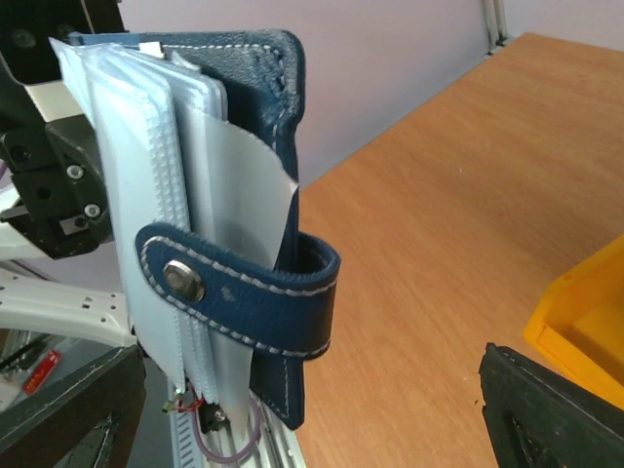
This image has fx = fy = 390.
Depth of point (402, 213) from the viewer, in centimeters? 59 centimeters
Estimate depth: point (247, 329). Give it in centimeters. 8 centimeters
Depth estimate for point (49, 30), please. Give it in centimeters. 18 centimeters
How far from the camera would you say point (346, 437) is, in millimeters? 423 millimeters
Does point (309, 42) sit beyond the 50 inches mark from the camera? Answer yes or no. no
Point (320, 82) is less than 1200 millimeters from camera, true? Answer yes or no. yes
